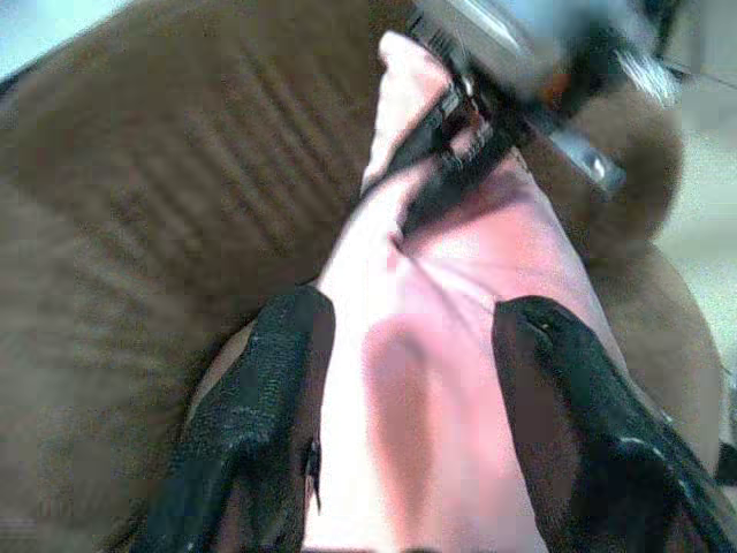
| depth to point <608, 371> | 69mm. |
| point <44, 264> distance from lens | 510mm. |
| point <253, 67> depth from viewpoint | 528mm. |
| true distance point <44, 264> to point <253, 67> | 316mm. |
| spatial distance point <233, 53> to point <179, 104> | 83mm. |
| point <179, 104> depth from viewpoint | 529mm. |
| range point <629, 346> to point <276, 364> | 516mm. |
